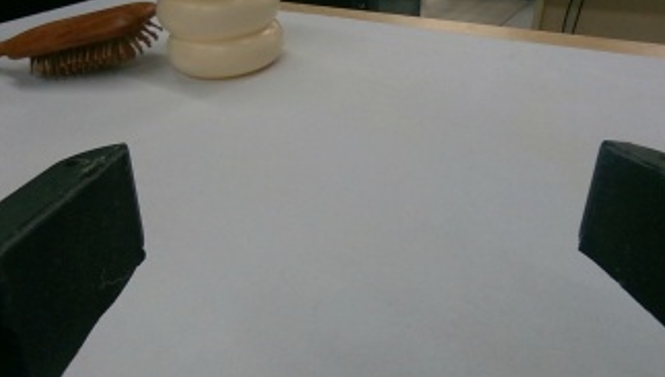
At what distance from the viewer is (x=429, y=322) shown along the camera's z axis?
6.58 inches

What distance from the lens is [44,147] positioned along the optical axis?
0.971 feet

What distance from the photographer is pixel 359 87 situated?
0.341 meters

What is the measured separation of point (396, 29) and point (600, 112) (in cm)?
23.1

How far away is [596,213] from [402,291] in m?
0.102

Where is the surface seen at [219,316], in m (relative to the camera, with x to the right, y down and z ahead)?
(-0.044, 0.049, 0.176)

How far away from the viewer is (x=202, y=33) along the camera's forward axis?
34.5cm

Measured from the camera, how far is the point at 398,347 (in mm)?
160

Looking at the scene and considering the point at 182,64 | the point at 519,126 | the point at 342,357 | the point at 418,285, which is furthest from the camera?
the point at 182,64

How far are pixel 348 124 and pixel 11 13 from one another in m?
1.252

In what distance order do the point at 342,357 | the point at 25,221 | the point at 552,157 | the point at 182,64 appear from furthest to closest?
the point at 182,64, the point at 552,157, the point at 342,357, the point at 25,221

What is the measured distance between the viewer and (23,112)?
34.3 cm

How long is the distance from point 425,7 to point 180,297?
325.2 cm

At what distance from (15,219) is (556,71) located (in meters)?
0.366

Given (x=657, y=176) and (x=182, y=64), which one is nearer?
(x=657, y=176)

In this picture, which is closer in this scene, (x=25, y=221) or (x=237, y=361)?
(x=25, y=221)

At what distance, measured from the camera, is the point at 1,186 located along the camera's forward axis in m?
0.260

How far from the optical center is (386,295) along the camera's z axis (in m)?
0.178

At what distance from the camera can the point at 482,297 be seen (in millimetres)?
174

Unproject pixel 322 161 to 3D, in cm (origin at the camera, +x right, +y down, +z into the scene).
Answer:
(-0.6, -1.6, 25.9)

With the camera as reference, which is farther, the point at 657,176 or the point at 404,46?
the point at 404,46

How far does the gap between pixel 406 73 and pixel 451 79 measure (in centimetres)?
3.7

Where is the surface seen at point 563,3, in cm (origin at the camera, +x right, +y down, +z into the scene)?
(71.9, -57.8, 136.5)
